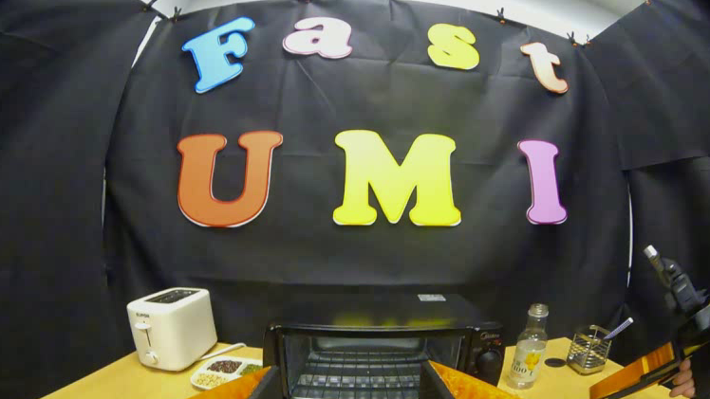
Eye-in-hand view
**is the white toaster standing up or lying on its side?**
it's standing upright on the table.

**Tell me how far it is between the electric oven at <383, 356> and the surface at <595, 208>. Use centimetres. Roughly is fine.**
About 79 cm.

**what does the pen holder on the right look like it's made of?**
it looks like metal wire mesh.

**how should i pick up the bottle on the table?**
grip it gently around the body and keep it upright, since it looks like it could break or tip over.

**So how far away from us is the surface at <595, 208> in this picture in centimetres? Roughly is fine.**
About 71 cm.

